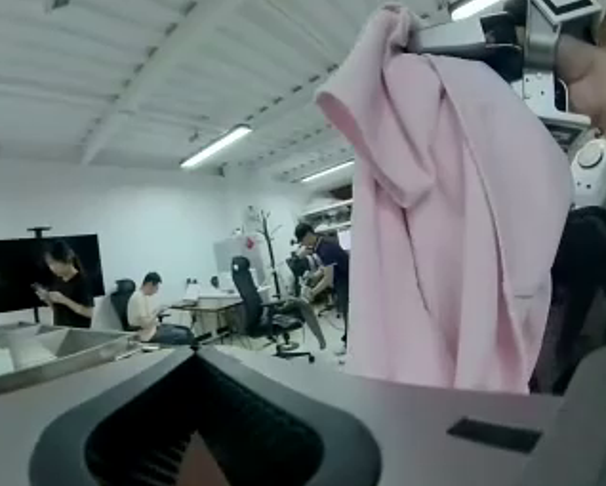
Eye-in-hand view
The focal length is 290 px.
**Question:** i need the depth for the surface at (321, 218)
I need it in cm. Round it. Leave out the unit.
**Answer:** 617

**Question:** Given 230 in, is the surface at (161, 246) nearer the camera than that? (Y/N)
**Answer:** Y

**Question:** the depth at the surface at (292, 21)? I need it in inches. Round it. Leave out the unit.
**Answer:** 76

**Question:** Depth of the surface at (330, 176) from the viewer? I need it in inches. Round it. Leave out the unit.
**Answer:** 227

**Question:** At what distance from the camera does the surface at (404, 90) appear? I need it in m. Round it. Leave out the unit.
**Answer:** 0.23

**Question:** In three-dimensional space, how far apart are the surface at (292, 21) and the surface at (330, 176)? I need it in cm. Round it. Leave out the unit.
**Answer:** 391

